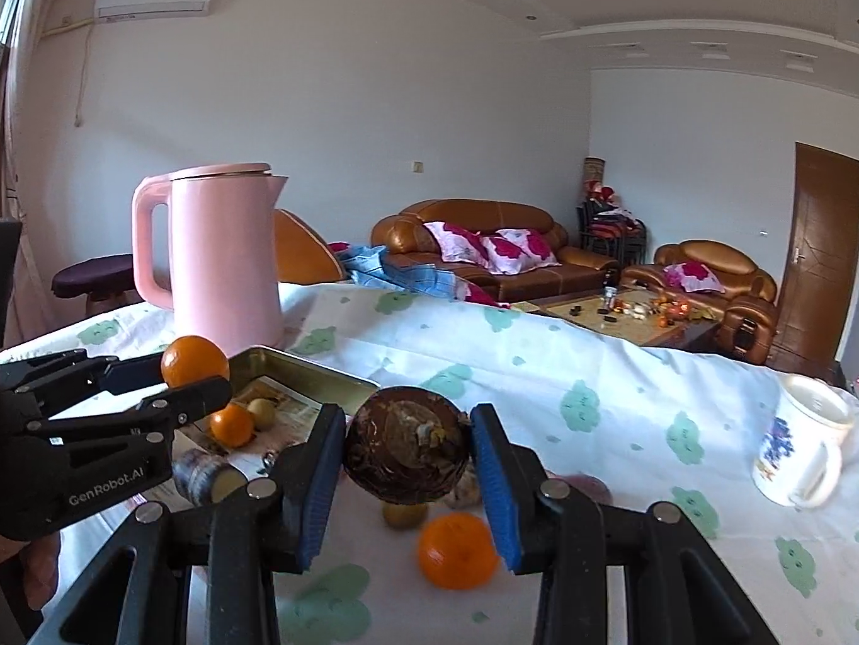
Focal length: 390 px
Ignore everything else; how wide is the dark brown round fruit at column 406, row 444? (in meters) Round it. 0.04m.
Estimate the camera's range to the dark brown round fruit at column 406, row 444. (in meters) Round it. 0.11m.
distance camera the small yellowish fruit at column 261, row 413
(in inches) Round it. 12in.
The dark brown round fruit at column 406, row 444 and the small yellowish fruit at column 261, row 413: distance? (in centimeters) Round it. 24cm.
